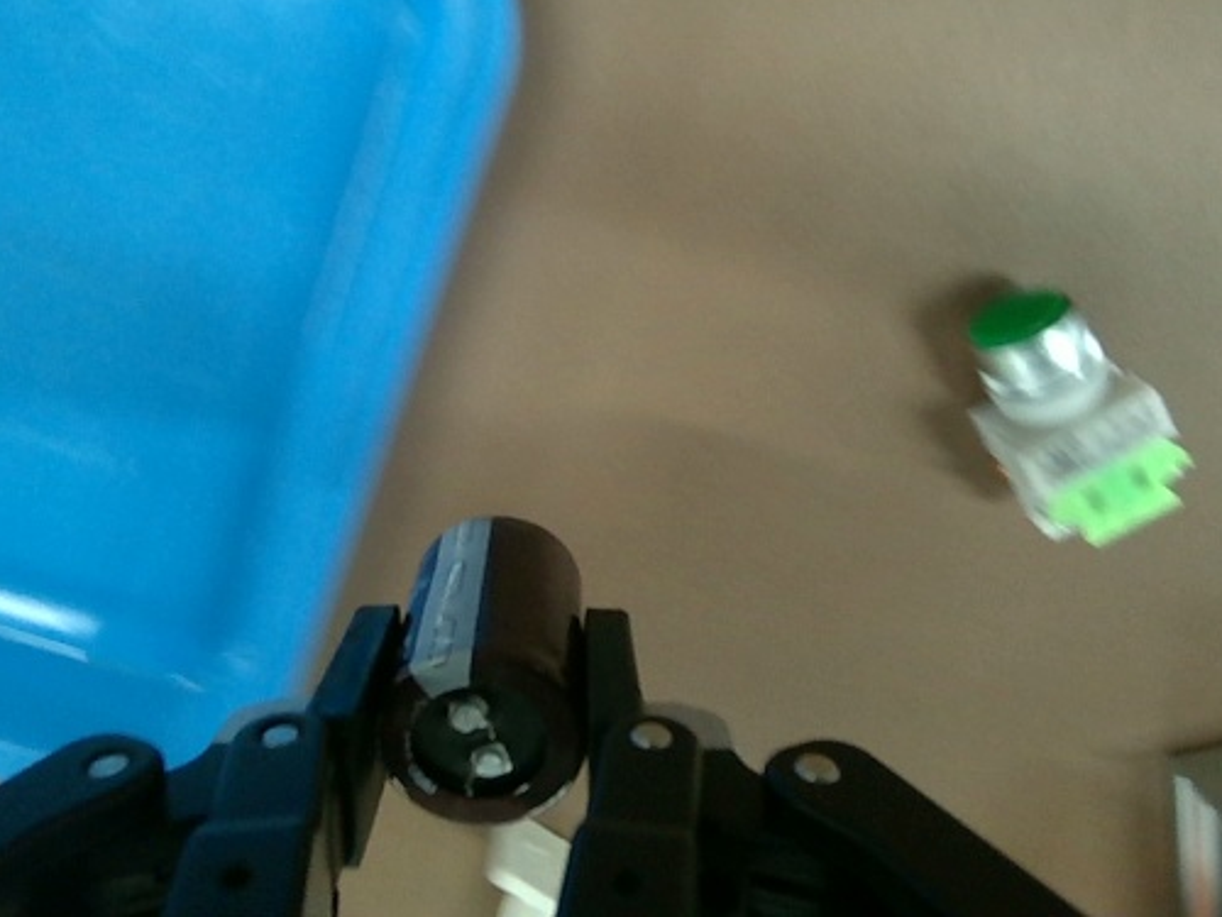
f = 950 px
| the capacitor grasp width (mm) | 27 |
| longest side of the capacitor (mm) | 47 |
